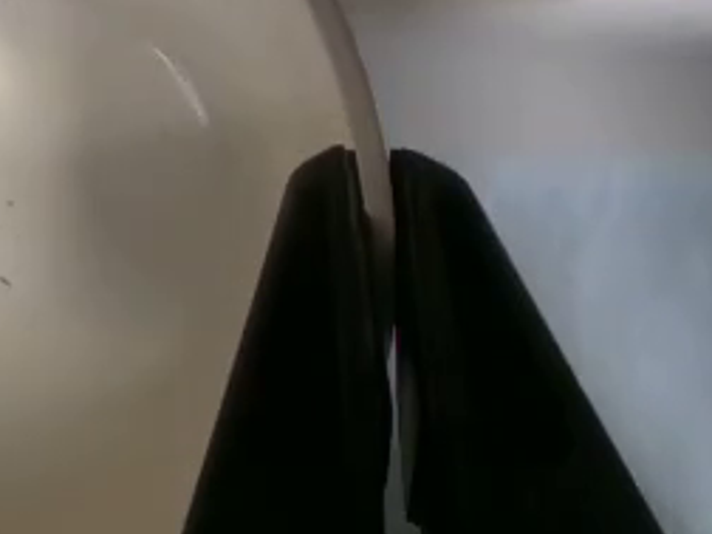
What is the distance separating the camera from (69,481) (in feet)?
0.58

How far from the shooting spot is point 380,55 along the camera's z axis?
28.1 cm

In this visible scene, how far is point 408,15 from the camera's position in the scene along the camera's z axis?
0.28 m

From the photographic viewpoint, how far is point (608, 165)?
0.27 m

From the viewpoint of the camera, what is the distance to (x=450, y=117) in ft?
0.90

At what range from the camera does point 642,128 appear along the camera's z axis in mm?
262
